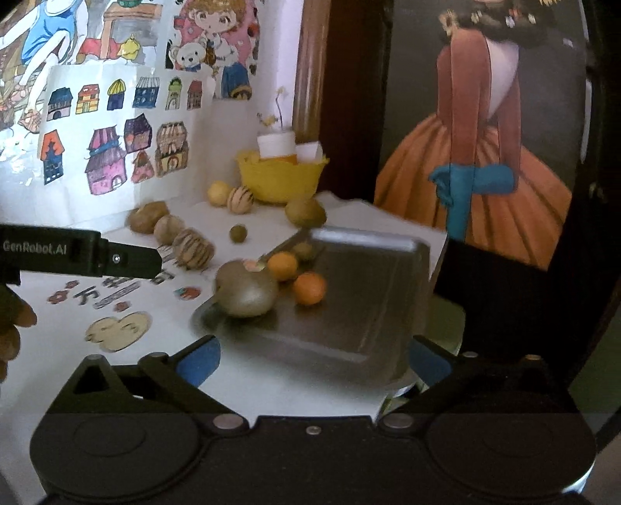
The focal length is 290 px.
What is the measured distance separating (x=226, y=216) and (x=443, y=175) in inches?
23.63

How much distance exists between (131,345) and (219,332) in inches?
3.40

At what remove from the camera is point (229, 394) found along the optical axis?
194mm

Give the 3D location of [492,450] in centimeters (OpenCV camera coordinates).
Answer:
(3.3, 3.4, 3.8)

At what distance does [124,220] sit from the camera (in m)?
0.442

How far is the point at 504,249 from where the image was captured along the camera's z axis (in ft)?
2.373

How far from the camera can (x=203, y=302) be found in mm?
274

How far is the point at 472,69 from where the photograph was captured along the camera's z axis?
56.7 centimetres

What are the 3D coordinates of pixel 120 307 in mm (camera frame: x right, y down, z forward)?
(-210, 43, 262)

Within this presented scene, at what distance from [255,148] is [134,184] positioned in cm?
34.5

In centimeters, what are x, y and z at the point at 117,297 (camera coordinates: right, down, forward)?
(-22.6, 3.3, 27.6)

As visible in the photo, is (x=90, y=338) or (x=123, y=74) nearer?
(x=90, y=338)

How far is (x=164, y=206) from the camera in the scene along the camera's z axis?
438mm

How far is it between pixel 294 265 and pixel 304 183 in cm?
30.1

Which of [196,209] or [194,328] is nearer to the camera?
[194,328]

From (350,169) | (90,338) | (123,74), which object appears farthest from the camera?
(350,169)

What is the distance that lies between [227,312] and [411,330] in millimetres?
171

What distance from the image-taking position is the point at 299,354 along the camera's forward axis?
0.238 meters

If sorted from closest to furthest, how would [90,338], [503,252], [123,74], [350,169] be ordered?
[90,338] → [123,74] → [503,252] → [350,169]

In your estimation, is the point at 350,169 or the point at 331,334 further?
the point at 350,169

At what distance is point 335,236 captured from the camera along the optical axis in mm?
462

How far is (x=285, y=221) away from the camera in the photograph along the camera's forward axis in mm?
531

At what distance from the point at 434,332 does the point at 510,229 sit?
1.235 feet
